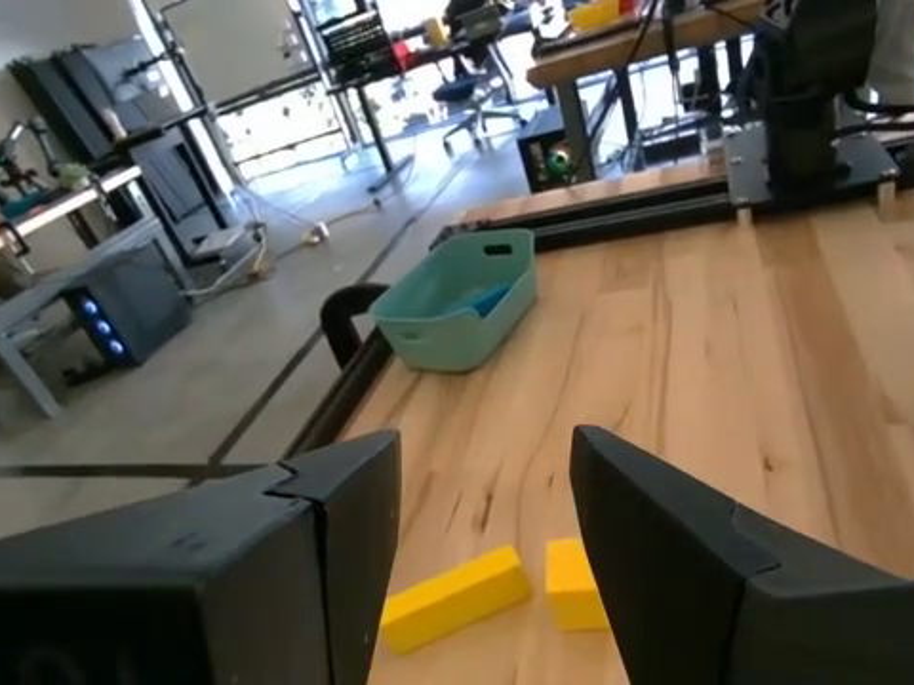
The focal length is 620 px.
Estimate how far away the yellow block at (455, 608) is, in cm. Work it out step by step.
Real span ~ 2.8 cm
Endpoints: (441, 576), (463, 626)
Apparent span = sqrt((463 - 441)**2 + (626 - 576)**2) = 55 px
Distance from the camera = focal length * real span / apparent span = 620 * 2.8 / 55 = 31.6 cm
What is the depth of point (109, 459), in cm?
245.2
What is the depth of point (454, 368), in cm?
50.5
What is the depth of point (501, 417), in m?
0.440
